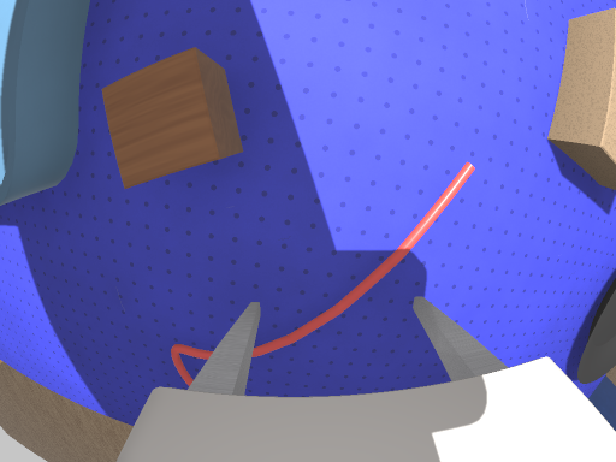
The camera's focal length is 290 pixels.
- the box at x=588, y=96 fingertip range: 18.0 cm.
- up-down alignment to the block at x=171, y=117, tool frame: Up by 9.2 cm.
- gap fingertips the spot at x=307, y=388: 7.4 cm.
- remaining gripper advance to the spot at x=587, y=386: 1.3 cm.
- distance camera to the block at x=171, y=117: 8.4 cm.
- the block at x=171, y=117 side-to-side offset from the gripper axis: Left by 6.2 cm.
